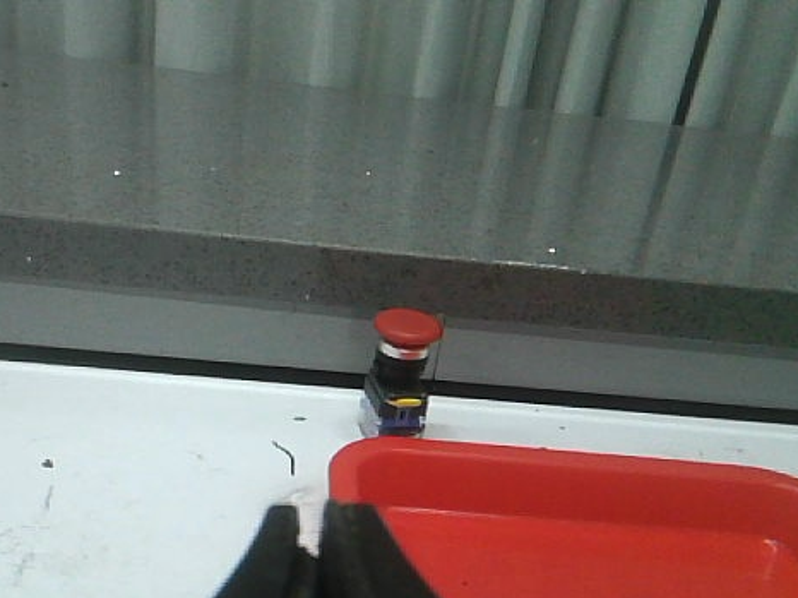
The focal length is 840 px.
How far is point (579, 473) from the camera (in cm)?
43.0
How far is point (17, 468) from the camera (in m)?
0.432
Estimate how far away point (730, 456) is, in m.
0.522
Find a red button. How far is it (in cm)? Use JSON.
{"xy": [404, 326], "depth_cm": 46.1}
